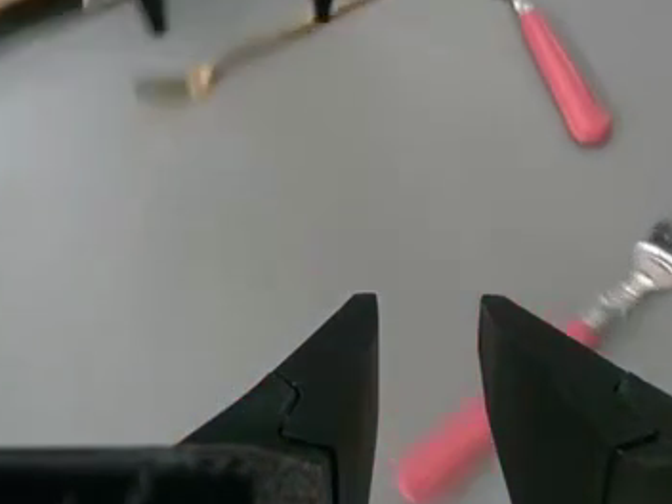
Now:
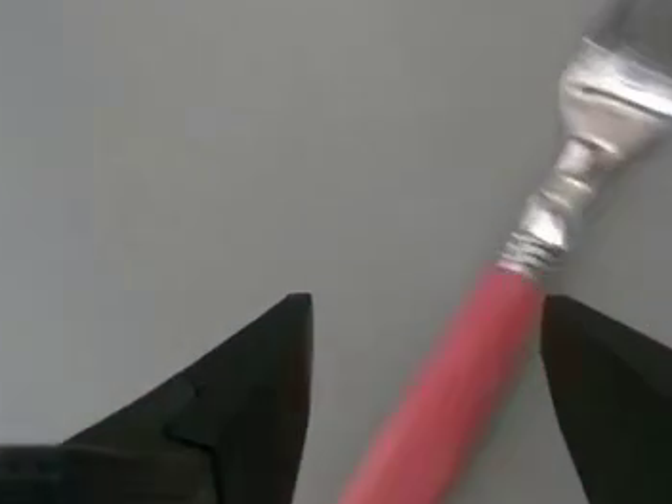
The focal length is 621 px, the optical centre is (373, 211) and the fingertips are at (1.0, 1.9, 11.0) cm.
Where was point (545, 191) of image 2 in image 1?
[609, 294]
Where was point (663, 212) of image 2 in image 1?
out of view
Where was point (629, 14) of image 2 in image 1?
out of view
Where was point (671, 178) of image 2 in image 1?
out of view
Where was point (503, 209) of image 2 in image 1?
[582, 299]
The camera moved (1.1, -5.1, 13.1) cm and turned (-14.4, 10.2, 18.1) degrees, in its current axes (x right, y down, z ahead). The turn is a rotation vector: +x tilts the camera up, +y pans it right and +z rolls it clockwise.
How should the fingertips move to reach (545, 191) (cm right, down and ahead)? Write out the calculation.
Same point in image 1: (609, 294)
Lens distortion: small
Without the rotation = (609, 294) rotated by (14.4, -10.2, -18.1) degrees = (482, 81)
Parallax in y = 81 - 191 = -110 px
Pixels from centre = 81 - 211 = -130 px
Depth = (focal length × move down - pixels from centre × move ahead) / parallax = (621 × (-5.1) - (-130) × 13.1) / (-110) = (-3167.1 - (-1703)) / (-110) = -1464.1 / (-110) = 13.3 cm
Right of the camera = (x - centre x) × depth / focal length = (545 - 373) × 13.3 / 621 = 3.7 cm
Down from the camera = (y - centre y) × depth / focal length = (191 - 211) × 13.3 / 621 = -0.4 cm
Offset = (right, down, depth) - fingertips = (3.7, -0.4, 13.3) - (1.0, 1.9, 11.0) = (2.7, -2.3, 2.3) cm
Between the fingers? no
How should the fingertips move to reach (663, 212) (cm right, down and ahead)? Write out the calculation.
Same point in image 1: out of view, so can't triangulate
Depth by eye ≈ 13.3 cm
Right of the camera = (x - centre x) × depth / focal length = (663 - 373) × 13.3 / 621 = 6.2 cm
Down from the camera = (y - centre y) × depth / focal length = (212 - 211) × 13.3 / 621 = 0.0 cm
Offset = (right, down, depth) - fingertips = (6.2, 0.0, 13.3) - (1.0, 1.9, 11.0) = (5.2, -1.9, 2.3) cm
Between the fingers? no
